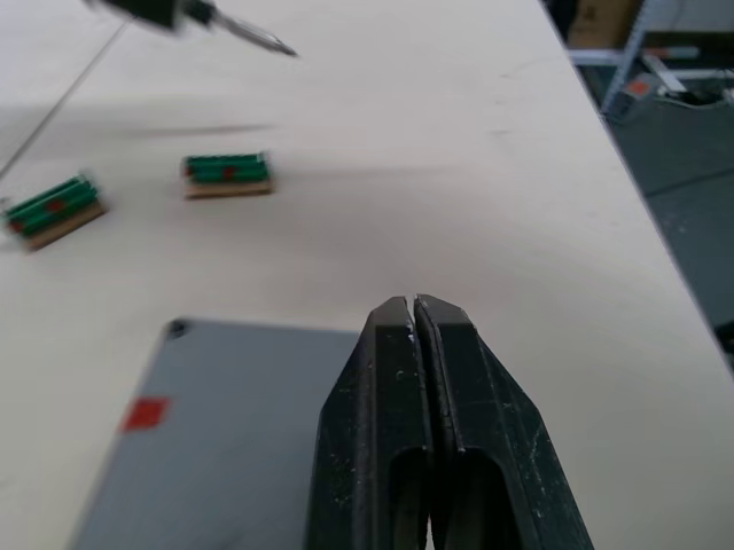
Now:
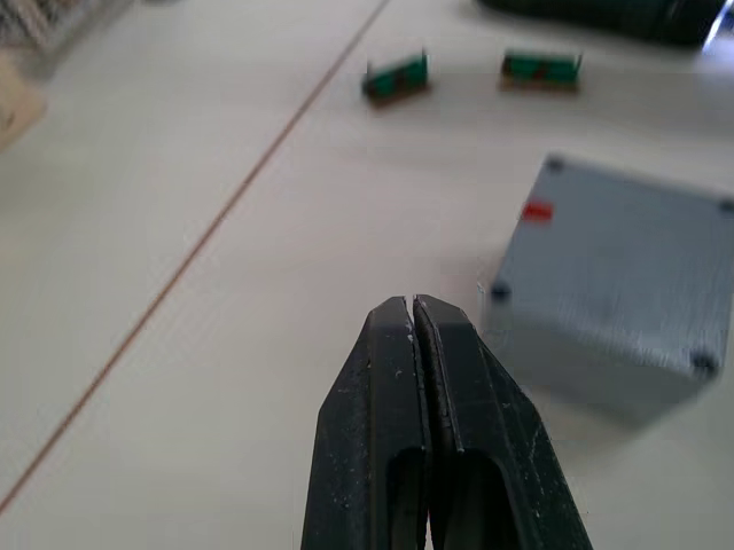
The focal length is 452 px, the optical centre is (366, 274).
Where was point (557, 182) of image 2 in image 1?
[180, 348]
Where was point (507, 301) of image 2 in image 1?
out of view
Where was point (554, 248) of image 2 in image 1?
[163, 459]
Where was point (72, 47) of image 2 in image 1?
out of view
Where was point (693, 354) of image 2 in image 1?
out of view
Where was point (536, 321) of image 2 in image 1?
out of view
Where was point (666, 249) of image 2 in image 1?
[301, 422]
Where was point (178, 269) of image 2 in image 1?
out of view
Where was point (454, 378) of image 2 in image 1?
on the gripper
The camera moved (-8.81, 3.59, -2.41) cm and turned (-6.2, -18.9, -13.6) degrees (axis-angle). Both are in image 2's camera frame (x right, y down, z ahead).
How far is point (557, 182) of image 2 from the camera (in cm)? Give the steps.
Same point in image 1: (180, 348)
Lens distortion: small
Corrected for the turn = (180, 348) rotated by (6.2, 18.9, 13.6) degrees = (333, 270)
Shift in x = 333 − 557 = -224 px
Pixels from centre = 333 − 366 = -33 px
Depth = (focal length × move right − pixels from centre × move ahead) / shift = (452 × (-8.81) − (-33) × (-2.41)) / (-224) = (-3982.12 − 79.53) / (-224) = -4061.65 / (-224) = 18.1 cm
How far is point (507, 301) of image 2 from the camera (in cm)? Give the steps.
Same point in image 1: out of view, so can't triangulate
Depth by eye ≈ 15.1 cm
